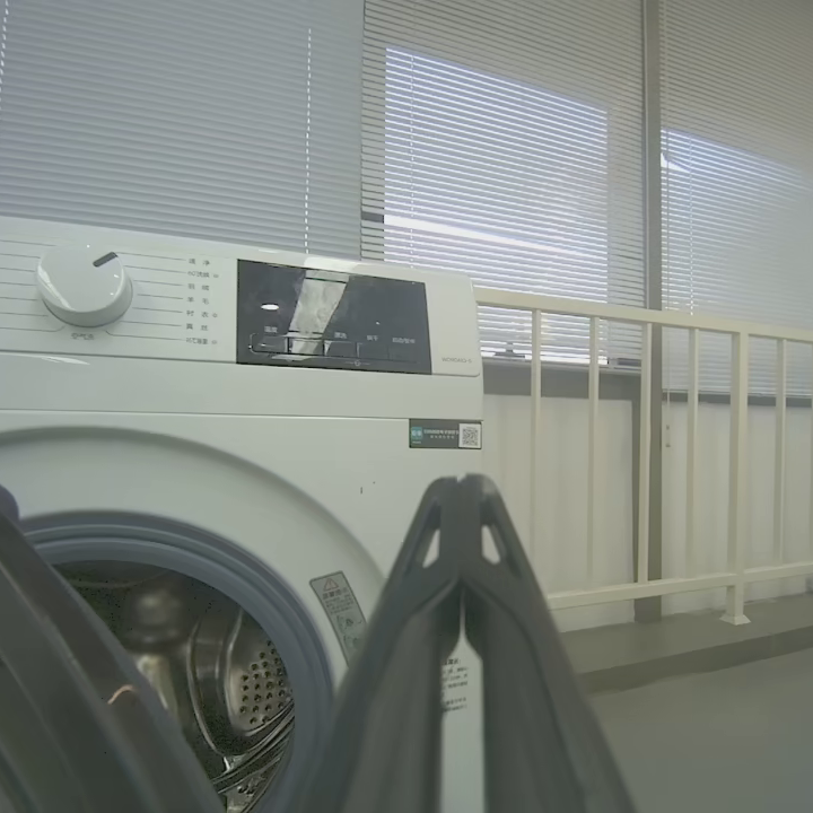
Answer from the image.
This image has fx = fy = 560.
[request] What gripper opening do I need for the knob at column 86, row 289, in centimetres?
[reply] Roughly 5.8 cm.
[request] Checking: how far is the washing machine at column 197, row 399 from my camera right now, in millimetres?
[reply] Roughly 377 mm.
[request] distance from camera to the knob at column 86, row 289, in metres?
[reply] Roughly 0.347 m.
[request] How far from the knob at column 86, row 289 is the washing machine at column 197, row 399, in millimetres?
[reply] Roughly 95 mm.
